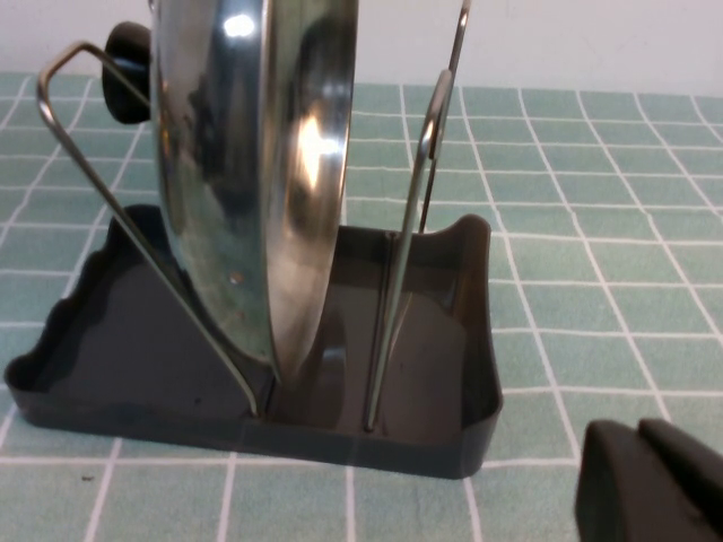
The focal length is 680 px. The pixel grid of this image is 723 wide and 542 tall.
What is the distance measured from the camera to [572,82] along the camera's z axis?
0.69 metres

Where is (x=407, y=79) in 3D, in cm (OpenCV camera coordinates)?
(4.7, -20.2, 67.2)

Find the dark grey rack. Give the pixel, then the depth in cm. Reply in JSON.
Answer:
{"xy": [440, 385], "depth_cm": 37.9}

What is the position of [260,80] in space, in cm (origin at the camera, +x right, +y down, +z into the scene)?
(-2.7, -5.6, 18.6)

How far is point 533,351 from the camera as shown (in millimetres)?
407

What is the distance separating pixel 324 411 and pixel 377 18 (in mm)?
411

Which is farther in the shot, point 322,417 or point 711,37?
point 711,37

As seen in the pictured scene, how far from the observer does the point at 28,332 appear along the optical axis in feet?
1.28

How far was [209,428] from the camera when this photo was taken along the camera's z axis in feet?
1.07

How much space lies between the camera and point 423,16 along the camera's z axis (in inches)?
24.82

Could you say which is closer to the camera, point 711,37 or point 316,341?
point 316,341

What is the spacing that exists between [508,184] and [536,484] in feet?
0.93

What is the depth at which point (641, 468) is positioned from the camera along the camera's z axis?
0.10m

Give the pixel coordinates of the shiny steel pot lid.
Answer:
(253,171)

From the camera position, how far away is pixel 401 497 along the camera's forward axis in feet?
1.06

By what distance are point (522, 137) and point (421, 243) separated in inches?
8.92

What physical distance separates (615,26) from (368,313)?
426mm

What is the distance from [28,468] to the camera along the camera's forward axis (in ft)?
1.06
